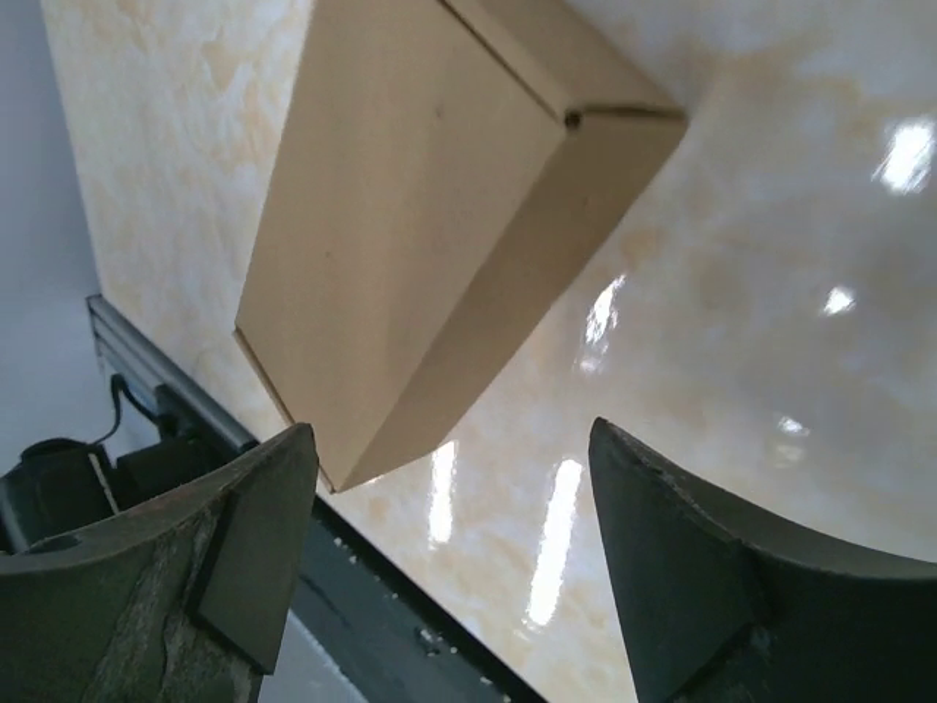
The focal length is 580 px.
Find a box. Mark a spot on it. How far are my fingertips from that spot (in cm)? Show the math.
Where the fingertips would meet: at (454, 434), depth ≈ 14.9 cm
Box: at (470, 142), depth ≈ 13.4 cm
Ahead = object depth - fingertip depth = 13.4 - 14.9 = -1.5 cm
Right of the fingertips ≈ 0.4 cm
Down from the fingertips ≈ -7.0 cm
Straight-line distance = sqrt(ahead^2 + right^2 + down^2) = sqrt((-1.5)^2 + 0.4^2 + (-7.0)^2) = 7.2 cm
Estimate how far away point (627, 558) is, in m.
0.118
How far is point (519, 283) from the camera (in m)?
0.164
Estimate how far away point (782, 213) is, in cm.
13.9
